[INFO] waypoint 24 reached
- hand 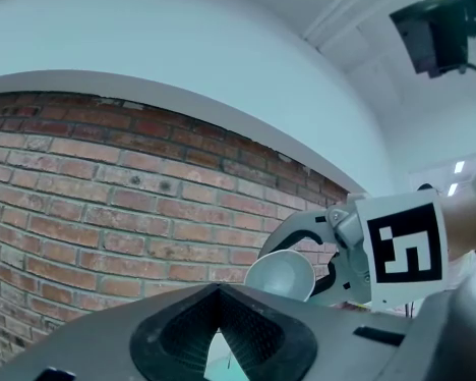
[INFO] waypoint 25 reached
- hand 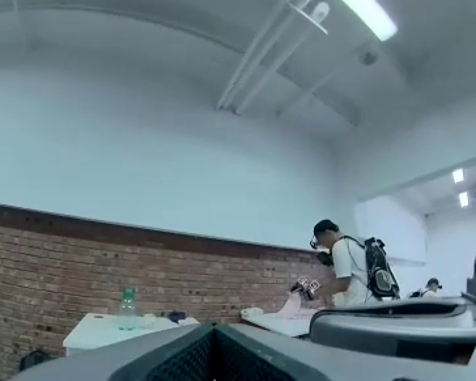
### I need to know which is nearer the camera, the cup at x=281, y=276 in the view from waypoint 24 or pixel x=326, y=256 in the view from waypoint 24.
cup at x=281, y=276 in the view from waypoint 24

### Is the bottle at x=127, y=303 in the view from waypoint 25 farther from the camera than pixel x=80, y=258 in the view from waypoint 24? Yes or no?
yes

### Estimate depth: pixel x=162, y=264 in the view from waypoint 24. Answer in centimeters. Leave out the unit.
33.5

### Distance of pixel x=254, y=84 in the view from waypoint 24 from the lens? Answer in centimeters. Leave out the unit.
46.9

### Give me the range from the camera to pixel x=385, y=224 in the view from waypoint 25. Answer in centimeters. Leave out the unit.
284.2

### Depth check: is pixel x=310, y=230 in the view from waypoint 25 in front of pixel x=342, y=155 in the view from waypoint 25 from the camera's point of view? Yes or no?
yes

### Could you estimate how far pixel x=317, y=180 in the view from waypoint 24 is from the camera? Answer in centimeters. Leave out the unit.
74.4

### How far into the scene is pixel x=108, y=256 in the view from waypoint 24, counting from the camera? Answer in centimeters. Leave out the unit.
27.2

